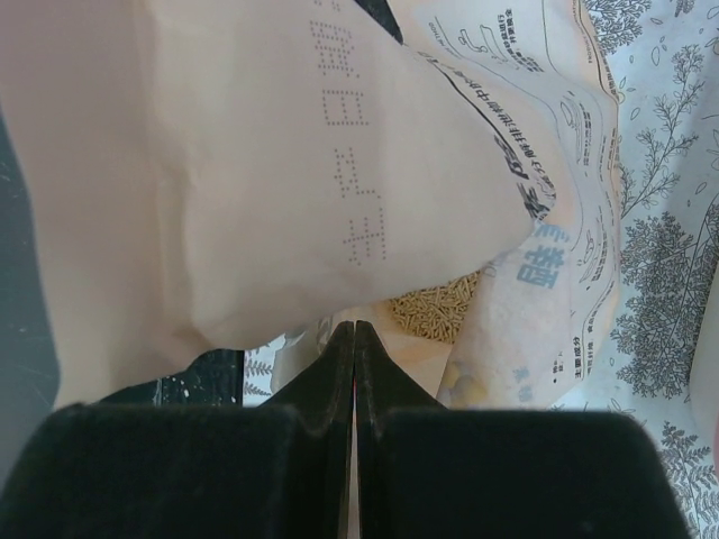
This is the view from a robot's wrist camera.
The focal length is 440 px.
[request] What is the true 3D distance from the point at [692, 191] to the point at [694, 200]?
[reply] 0.2 inches.
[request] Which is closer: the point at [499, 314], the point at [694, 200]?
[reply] The point at [499, 314].
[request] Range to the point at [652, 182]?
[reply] 11.0 inches.
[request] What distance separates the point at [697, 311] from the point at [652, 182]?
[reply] 3.5 inches.
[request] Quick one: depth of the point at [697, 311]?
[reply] 11.1 inches.
